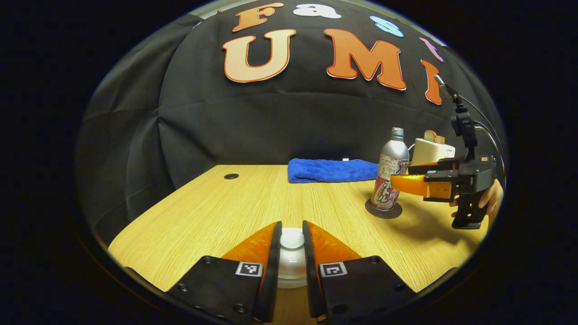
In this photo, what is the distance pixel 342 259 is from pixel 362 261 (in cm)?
1.6

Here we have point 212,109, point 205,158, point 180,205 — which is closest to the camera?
point 180,205

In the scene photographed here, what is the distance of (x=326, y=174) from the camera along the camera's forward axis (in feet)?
1.468

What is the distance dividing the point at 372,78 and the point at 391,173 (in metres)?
0.444

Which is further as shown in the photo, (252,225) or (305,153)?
(305,153)

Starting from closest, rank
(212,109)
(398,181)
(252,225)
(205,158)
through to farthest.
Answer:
(398,181)
(252,225)
(212,109)
(205,158)

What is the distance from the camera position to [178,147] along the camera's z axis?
0.531 meters

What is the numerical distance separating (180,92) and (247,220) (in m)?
0.665

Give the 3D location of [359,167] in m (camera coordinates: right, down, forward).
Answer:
(0.247, 0.008, 0.466)

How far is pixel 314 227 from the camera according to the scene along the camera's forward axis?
0.127 metres

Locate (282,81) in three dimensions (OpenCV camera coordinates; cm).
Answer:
(-2.6, -36.5, 46.1)

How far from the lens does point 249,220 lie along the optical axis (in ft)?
0.850

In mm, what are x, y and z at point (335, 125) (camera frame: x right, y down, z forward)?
(177, -176, 520)

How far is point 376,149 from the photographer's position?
53.3 centimetres

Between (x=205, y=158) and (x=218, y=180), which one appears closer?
(x=218, y=180)

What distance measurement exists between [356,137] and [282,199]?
1.321ft

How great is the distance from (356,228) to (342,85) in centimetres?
52.2

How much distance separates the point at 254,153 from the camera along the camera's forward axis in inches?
24.03

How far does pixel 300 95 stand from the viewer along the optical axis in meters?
0.483

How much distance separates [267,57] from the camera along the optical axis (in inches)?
16.36

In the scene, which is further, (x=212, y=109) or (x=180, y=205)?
(x=212, y=109)

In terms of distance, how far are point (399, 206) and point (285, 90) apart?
1.824ft

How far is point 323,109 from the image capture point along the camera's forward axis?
0.498 meters
